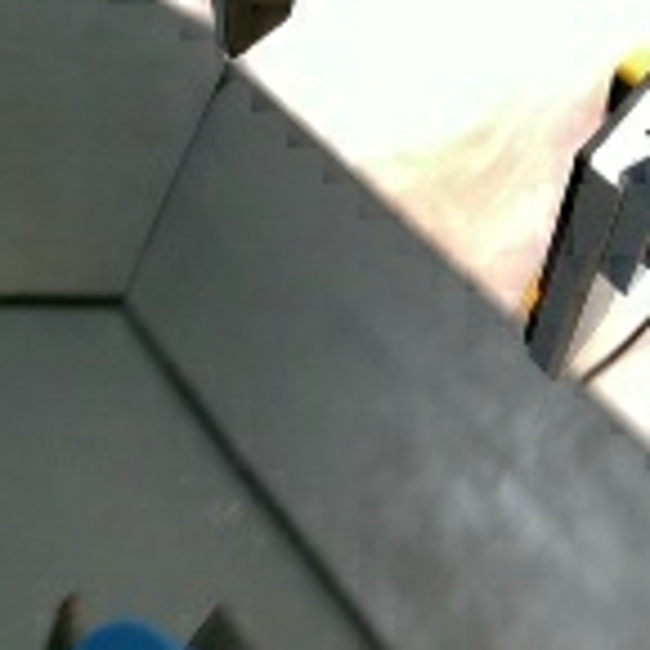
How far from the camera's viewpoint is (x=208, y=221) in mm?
590

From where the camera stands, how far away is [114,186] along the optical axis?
565mm

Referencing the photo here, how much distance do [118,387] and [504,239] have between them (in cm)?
34.1

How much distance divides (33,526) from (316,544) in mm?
175

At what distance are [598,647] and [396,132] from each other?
1.254ft

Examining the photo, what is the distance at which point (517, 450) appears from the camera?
479 mm

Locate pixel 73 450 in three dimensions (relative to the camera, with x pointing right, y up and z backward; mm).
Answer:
(-150, -56, -426)

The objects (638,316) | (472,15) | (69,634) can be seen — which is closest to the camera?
(69,634)

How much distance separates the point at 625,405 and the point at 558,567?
0.177 m

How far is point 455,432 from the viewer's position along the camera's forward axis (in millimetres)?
488

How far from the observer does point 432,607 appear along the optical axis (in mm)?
437

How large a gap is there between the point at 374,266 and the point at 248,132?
0.533 feet

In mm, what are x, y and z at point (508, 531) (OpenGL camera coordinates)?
(119, -100, -454)

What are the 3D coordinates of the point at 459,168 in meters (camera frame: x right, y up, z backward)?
(0.122, 0.106, -0.629)

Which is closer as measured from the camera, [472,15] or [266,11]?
[266,11]

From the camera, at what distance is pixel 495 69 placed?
61.1 centimetres

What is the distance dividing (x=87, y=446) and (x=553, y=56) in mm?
436

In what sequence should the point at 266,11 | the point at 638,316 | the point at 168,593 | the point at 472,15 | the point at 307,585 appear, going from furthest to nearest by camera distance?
the point at 472,15 → the point at 638,316 → the point at 307,585 → the point at 168,593 → the point at 266,11

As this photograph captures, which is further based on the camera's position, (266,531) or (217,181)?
(217,181)

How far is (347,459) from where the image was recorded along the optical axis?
48.6 centimetres

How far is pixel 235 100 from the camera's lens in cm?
65.1

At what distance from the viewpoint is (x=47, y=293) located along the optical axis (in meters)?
0.511

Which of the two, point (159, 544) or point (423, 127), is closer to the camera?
point (159, 544)
